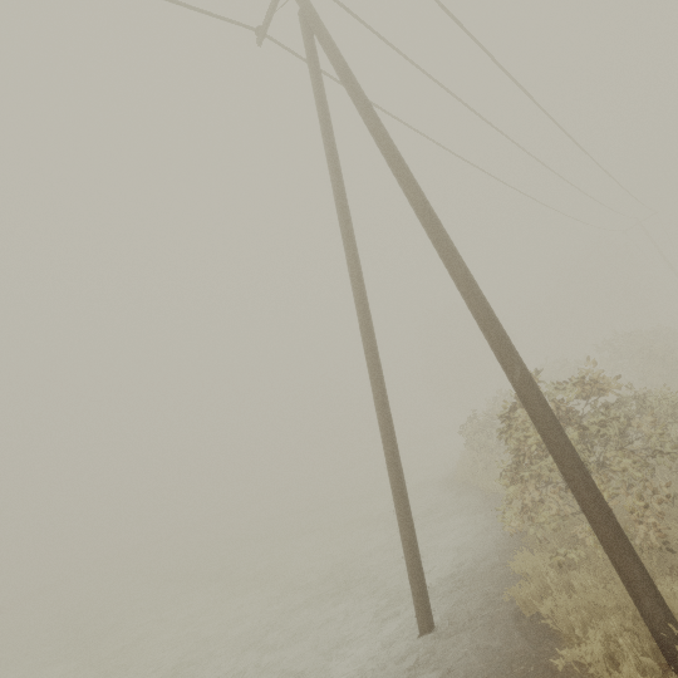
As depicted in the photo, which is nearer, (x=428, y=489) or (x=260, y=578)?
(x=260, y=578)

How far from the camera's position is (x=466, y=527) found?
38.4ft

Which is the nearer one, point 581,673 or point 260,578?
point 581,673

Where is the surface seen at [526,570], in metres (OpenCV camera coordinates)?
(2.84, 3.52, 6.16)

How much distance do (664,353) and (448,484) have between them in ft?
41.8

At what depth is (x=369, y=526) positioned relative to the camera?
17170mm

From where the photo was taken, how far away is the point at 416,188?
19.4 ft

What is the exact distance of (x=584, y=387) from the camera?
7420 mm

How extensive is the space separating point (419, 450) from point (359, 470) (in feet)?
36.4

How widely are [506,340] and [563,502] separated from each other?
381 cm

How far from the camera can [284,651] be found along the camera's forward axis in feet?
28.0

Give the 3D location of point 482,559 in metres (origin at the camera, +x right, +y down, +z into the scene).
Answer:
(3.19, 4.91, 9.02)

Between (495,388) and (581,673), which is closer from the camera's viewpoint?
(581,673)

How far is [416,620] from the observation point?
7.49 metres

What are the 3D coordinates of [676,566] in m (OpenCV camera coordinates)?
(4.93, 3.34, 6.00)

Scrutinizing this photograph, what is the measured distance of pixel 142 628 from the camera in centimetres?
1571

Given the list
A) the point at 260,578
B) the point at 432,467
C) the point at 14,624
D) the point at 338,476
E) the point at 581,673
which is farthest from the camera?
the point at 338,476

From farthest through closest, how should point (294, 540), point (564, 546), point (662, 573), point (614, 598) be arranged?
point (294, 540) > point (564, 546) > point (662, 573) > point (614, 598)

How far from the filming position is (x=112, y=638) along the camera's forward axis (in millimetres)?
15975

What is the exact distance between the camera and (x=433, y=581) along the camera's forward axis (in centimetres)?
891

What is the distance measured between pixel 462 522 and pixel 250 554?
1574 cm
